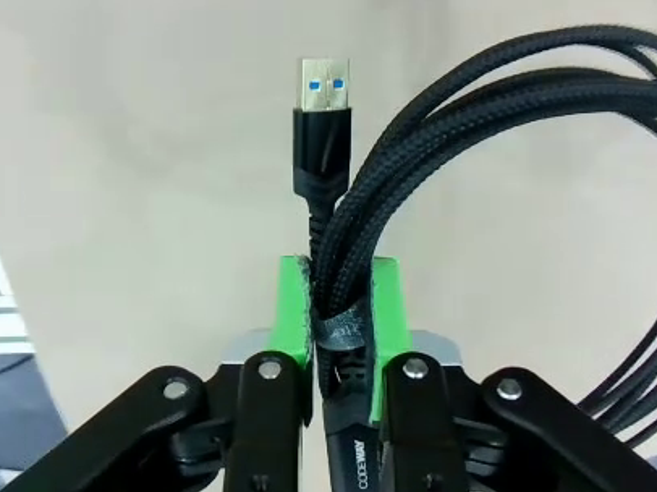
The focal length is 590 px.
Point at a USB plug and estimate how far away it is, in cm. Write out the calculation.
Position in the image: (324, 101)
Edges: (322, 59), (322, 232)
Size in pixels = 232 - 59 = 173 px
Real size ≈ 4.2 cm
Distance from the camera = focal length * real size / size in pixels = 590 * 4.2 / 173 = 14.3 cm
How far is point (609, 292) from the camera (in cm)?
29.7
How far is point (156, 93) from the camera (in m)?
0.244
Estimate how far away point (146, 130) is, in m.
0.251
